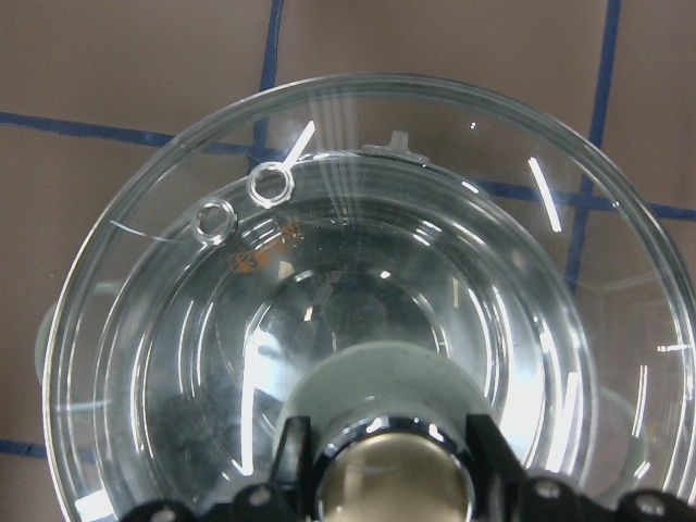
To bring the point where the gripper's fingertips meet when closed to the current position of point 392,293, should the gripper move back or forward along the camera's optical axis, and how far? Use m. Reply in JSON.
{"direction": "forward", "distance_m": 0.087}

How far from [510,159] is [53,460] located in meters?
0.314

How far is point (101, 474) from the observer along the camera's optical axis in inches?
7.43

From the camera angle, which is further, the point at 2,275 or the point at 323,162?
the point at 2,275

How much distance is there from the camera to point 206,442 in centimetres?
22.5

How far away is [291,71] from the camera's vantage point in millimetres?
358

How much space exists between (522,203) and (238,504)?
0.295 metres

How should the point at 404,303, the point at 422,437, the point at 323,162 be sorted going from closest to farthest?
the point at 422,437 → the point at 323,162 → the point at 404,303

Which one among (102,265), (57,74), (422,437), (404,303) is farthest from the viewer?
(57,74)

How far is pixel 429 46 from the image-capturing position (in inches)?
14.08

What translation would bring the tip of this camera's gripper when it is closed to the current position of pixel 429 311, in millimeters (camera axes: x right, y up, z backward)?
(26, 33, -84)

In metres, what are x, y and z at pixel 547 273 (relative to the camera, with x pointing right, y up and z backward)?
(0.083, -0.005, -0.213)

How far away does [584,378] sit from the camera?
21.4 centimetres

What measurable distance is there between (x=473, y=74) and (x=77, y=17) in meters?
0.282

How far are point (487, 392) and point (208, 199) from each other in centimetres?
16.0

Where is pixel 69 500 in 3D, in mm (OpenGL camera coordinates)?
(-100, -85, -178)

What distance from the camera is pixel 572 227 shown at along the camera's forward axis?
1.076ft

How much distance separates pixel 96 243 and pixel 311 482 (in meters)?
0.113

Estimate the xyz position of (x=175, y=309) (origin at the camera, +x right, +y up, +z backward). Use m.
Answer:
(-0.072, -0.020, -0.210)

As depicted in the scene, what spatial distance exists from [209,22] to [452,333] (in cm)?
27.5

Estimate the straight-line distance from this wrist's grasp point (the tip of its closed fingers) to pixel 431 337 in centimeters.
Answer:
9.5

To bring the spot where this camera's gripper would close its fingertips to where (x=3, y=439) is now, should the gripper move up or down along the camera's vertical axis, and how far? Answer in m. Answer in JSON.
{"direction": "down", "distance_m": 0.074}

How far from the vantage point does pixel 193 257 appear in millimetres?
206

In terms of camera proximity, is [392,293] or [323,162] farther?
[392,293]

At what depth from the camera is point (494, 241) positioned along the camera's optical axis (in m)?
0.219

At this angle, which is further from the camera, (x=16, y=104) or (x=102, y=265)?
(x=16, y=104)

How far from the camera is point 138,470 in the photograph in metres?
0.200
